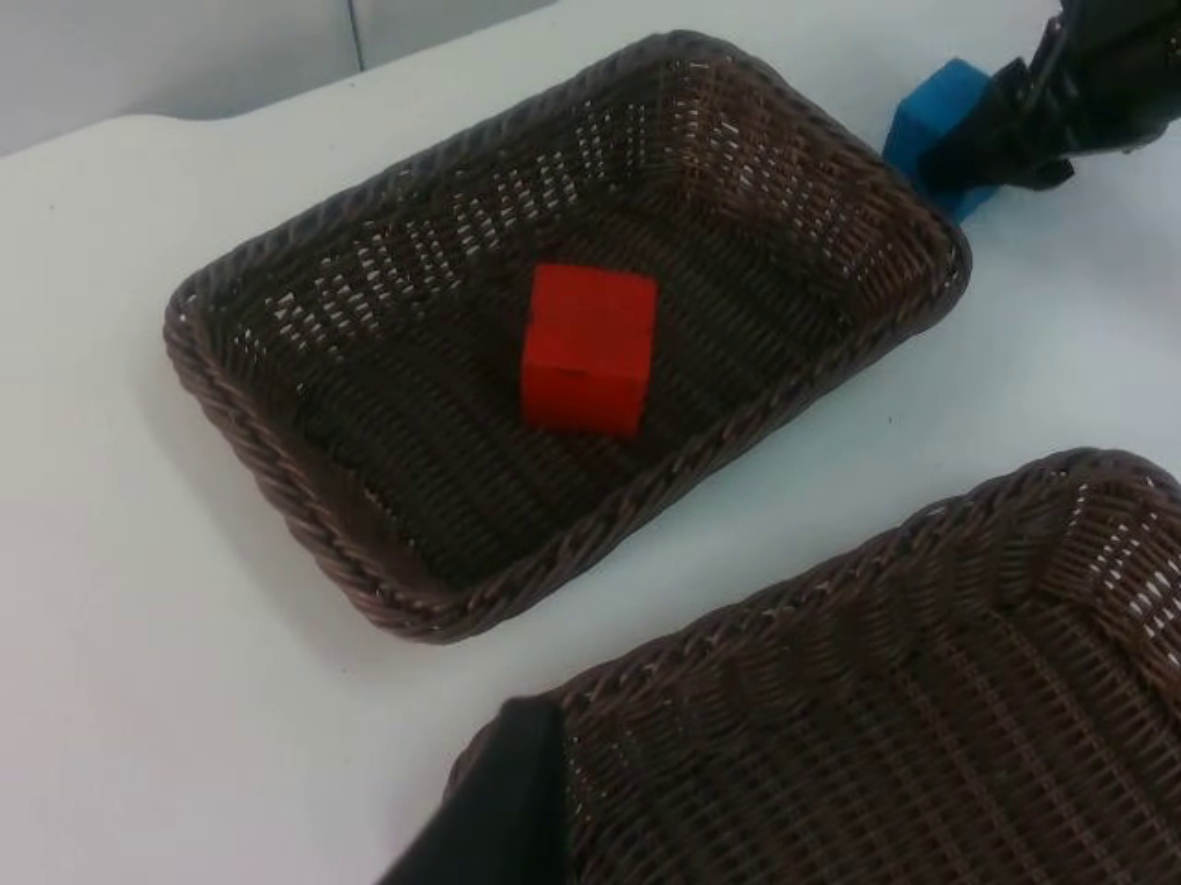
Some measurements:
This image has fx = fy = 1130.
Someone meant to say 'the right one' of the blue cube near (942,102) and the red cube near (593,321), as the camera sees them, but said 'the left one' by mistake. Which did they intend, the blue cube near (942,102) or the red cube near (593,321)?
the blue cube
If a scanner bar swept this photo starting at its right side, which would it pass over sooner, the red cube near (593,321) or the blue cube near (942,102)?
the blue cube
